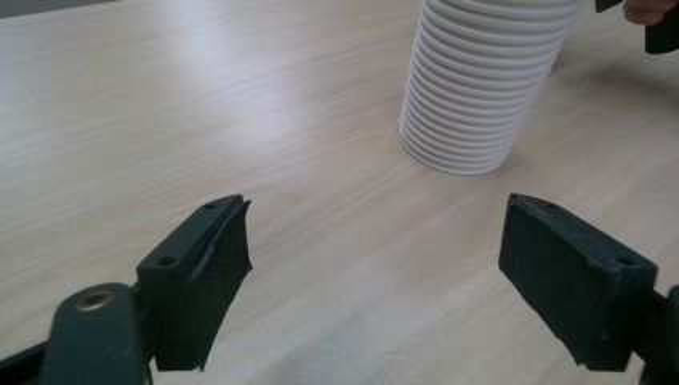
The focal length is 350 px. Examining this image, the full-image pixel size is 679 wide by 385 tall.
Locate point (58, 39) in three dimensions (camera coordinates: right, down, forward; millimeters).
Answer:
(-254, -139, 312)

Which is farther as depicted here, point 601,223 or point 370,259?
point 601,223

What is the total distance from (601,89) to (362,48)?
0.20 meters

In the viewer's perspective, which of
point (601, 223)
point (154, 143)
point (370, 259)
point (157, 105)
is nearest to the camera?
point (370, 259)

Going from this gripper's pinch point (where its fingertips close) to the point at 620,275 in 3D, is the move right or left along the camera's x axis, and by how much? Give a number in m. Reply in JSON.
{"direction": "right", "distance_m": 0.042}

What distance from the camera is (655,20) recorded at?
0.831 feet

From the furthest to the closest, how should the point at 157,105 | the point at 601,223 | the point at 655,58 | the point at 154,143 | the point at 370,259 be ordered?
the point at 655,58, the point at 157,105, the point at 154,143, the point at 601,223, the point at 370,259

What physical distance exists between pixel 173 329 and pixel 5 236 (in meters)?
0.17

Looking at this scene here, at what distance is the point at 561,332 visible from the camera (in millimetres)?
77

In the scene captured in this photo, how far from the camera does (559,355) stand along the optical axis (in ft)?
0.47

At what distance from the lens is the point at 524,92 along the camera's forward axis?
0.18 metres

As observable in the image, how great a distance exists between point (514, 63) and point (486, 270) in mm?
98

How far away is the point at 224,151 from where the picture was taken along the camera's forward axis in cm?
21.8

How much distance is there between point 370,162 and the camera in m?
0.22

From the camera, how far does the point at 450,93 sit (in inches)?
7.05

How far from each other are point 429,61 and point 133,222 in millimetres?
174

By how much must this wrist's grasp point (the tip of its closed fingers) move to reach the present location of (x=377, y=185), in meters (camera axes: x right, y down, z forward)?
(0.012, -0.012, 0.090)

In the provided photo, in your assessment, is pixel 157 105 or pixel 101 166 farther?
pixel 157 105

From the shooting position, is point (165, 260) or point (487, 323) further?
point (487, 323)

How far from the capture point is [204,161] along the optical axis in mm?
212

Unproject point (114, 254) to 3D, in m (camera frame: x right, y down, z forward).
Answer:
(-0.109, 0.030, 0.167)

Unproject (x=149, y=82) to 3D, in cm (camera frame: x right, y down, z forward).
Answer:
(-14.8, -8.6, 26.9)

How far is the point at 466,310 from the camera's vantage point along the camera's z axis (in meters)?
0.15

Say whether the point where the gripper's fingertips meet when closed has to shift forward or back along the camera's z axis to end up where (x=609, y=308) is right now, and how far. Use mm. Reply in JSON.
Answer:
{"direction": "back", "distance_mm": 48}

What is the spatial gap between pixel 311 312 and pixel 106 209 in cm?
12.5

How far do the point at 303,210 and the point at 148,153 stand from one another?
108 mm

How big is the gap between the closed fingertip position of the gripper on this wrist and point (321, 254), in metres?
0.06
